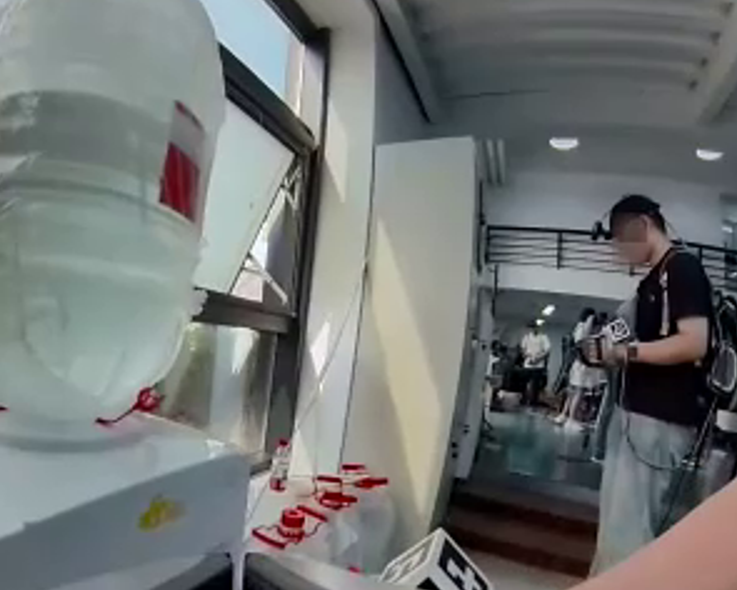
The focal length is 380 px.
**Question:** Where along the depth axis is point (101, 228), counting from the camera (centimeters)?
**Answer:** 23.3 centimeters

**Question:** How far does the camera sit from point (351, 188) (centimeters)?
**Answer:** 169.3 centimeters

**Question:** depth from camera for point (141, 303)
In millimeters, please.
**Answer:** 270 millimeters

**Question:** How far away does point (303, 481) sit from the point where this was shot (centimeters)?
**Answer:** 126.1 centimeters

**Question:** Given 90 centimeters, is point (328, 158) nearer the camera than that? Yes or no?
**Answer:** no

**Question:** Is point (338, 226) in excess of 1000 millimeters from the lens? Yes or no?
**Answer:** yes

